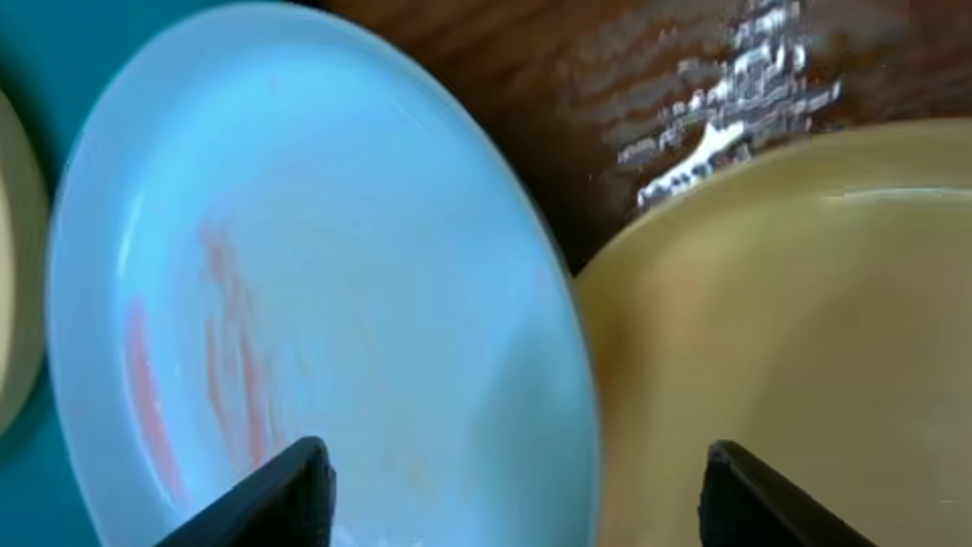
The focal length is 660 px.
Which way should the end effector shift to line up with the blue-white plate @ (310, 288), left or right? left
